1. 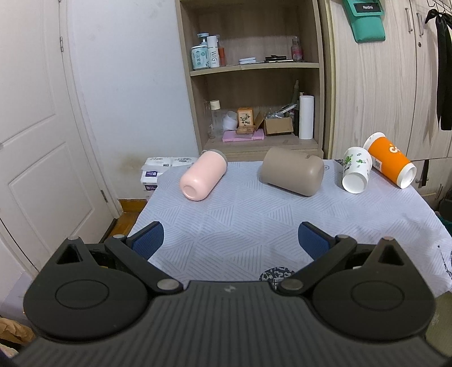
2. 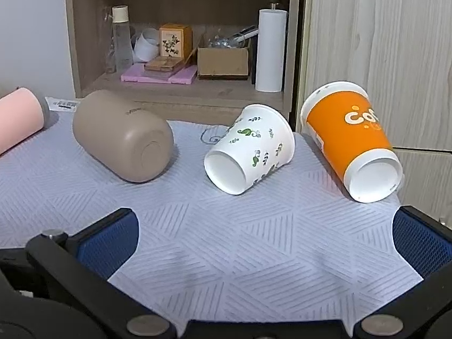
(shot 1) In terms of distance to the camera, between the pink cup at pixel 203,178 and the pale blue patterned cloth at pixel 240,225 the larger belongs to the pink cup.
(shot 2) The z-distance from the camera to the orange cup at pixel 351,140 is 16 in.
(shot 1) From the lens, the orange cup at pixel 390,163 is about 14 in away.
